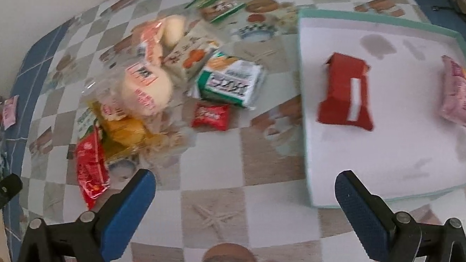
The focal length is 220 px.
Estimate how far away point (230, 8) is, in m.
0.299
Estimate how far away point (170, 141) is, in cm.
23.2
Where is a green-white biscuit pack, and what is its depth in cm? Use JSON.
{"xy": [230, 82], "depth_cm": 22.3}
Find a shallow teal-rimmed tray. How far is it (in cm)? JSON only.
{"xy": [397, 186], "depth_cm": 16.9}
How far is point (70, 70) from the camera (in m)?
0.330
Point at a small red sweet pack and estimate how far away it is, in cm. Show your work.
Position in the image: (211, 116)
Opposite edges: (194, 114), (228, 118)
Size in pixels = √((228 − 194)² + (118 − 114)²) = 34 px
True size ≈ 3.7 cm
Distance = focal length × true size ÷ size in pixels = 220 × 3.7 ÷ 34 = 23.9 cm
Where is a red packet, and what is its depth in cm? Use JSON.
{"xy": [345, 93], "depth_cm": 19.5}
